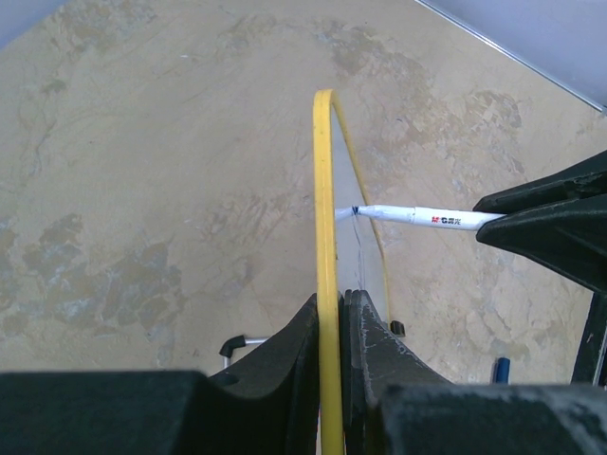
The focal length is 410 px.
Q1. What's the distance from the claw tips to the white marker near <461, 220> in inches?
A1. 3.4

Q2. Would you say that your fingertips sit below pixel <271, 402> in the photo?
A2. no

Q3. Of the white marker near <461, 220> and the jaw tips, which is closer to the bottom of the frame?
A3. the jaw tips

